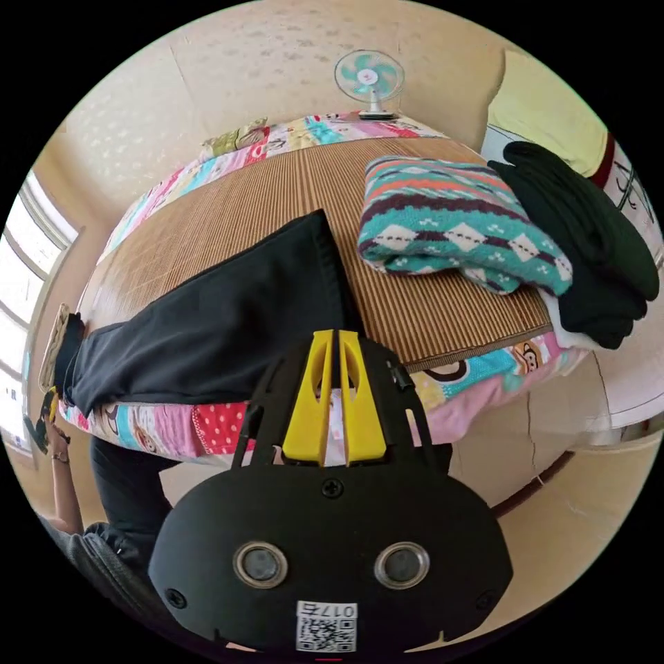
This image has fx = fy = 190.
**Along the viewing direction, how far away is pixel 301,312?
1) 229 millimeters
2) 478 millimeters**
1

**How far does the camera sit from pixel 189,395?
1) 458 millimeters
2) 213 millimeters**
2

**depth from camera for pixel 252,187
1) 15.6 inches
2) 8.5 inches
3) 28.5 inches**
1

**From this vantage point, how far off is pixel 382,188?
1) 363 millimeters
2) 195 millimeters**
2

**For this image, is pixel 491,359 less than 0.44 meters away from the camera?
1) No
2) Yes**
2

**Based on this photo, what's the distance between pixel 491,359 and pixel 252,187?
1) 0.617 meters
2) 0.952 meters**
1

